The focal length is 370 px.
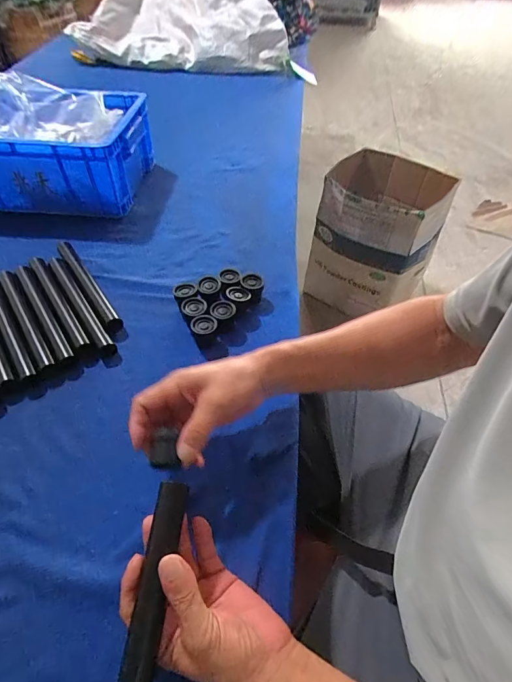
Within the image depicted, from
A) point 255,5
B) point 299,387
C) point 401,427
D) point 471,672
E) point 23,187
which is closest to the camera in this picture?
point 471,672

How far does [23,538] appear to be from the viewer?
0.334m

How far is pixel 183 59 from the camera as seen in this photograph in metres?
1.318

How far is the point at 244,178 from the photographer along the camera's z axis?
883mm

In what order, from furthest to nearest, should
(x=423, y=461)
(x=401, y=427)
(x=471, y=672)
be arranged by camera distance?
(x=401, y=427) → (x=423, y=461) → (x=471, y=672)

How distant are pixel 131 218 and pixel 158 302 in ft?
0.785

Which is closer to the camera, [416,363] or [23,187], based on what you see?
[416,363]

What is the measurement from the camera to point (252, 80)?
1.319 meters

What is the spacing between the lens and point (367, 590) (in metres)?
0.385

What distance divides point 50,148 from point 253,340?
0.452 meters

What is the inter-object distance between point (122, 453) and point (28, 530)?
0.116 m

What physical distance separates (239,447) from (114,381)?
0.192 meters

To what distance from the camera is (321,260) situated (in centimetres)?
151.2

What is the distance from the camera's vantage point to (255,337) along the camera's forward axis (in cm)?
54.2

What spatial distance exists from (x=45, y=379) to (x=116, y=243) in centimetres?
30.5

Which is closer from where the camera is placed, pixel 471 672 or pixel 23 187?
pixel 471 672

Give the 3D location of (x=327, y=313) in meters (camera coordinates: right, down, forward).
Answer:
(0.304, -0.093, 1.634)

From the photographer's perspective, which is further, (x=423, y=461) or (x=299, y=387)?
(x=423, y=461)

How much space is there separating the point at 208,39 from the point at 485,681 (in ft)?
5.351

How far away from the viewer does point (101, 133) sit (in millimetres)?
736

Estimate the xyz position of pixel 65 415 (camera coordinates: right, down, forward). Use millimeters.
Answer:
(-230, 94, 426)

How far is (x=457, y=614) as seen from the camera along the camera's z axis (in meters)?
0.264

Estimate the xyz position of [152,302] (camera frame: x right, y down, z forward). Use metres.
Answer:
(-0.160, -0.052, 0.576)
